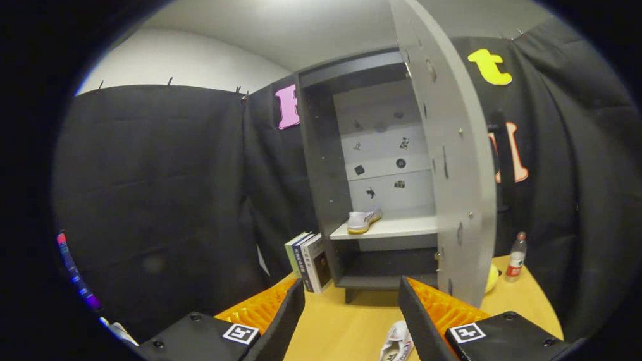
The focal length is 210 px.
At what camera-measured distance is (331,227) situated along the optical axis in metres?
0.65

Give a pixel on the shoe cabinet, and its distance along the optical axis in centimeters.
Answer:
(376, 172), 82.1 centimeters

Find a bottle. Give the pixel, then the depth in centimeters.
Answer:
(517, 258), 40.8 centimeters

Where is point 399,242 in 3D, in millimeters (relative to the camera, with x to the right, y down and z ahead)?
(327, 300, 794)

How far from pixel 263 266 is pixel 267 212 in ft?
1.35

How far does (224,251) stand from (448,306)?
3.754 feet

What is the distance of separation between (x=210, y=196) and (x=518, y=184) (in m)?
1.46

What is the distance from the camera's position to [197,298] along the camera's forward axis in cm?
77.7

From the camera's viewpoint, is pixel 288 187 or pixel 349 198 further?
pixel 288 187

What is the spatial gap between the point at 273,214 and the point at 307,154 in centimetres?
64.5

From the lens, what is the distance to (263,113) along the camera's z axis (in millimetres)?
1137

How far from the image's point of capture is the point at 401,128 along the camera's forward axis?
763mm

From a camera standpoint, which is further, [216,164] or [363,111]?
[216,164]

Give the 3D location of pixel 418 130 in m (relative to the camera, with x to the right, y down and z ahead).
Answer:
(0.374, -0.236, 0.734)

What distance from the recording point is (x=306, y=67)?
594mm

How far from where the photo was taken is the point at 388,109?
2.563 feet

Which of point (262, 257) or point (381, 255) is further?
point (262, 257)

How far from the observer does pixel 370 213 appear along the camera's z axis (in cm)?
63.3

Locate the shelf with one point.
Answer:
[397, 228]

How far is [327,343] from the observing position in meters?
0.42
